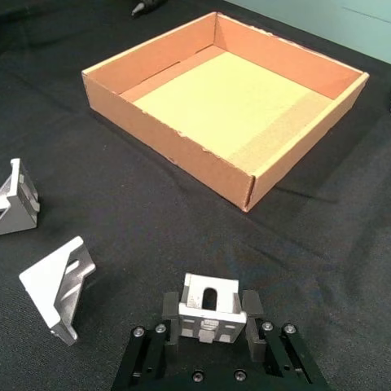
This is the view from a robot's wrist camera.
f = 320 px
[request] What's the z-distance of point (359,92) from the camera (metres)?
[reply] The depth is 0.340 m.
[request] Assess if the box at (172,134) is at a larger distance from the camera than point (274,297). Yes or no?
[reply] Yes
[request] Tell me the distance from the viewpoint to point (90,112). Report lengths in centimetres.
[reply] 32.3 cm or so.
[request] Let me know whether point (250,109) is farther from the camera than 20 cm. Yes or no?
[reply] Yes
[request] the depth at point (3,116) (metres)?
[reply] 0.312 m or so.
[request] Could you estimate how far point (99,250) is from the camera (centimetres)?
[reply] The depth is 22.7 cm.
